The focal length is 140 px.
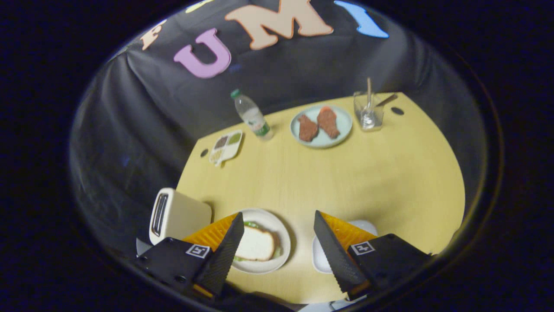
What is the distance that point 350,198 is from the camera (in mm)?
287

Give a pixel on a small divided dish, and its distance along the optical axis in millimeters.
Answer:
[225, 147], 577 millimeters

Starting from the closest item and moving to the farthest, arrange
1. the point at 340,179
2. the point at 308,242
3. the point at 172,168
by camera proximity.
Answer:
the point at 308,242 → the point at 340,179 → the point at 172,168

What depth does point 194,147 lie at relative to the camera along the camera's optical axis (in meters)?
0.773

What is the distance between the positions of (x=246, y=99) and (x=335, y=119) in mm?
302

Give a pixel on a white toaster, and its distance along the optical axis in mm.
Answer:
(175, 215), 270 mm

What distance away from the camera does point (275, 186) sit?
1.265ft

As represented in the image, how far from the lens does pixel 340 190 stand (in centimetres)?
30.8

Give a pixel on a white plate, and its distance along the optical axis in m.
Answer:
(277, 225), 0.296 m

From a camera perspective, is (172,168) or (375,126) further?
(172,168)

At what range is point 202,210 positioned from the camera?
371mm

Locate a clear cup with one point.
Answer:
[368,113]

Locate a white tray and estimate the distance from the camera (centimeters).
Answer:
[365,225], 21.8 centimeters

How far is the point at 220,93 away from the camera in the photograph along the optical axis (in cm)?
60.5

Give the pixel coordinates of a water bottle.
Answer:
[253,116]

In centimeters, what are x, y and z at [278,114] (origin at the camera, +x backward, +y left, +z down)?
(-62.5, 0.7, -25.3)

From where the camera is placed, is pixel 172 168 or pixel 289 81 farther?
pixel 172 168

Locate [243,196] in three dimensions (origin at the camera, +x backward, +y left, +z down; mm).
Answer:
(-405, 112, 120)

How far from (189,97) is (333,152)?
80.5 cm

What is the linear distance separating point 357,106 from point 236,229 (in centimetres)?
45.8

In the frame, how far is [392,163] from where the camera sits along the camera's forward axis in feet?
0.946

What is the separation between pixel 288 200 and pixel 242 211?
0.127 metres

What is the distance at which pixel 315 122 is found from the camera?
465 millimetres
